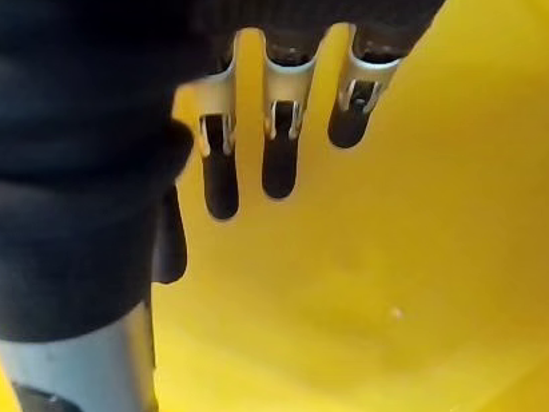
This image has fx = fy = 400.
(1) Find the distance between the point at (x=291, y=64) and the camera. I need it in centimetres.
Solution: It's 12.6cm away.
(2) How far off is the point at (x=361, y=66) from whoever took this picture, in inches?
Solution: Roughly 5.0in from the viewpoint.
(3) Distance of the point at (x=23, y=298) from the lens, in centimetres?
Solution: That's 5.4cm.
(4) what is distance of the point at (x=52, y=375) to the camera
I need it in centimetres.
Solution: I'd estimate 6.0cm.
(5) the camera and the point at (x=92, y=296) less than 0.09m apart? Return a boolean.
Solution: true
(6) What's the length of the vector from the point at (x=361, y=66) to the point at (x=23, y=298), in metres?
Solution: Looks like 0.109m.
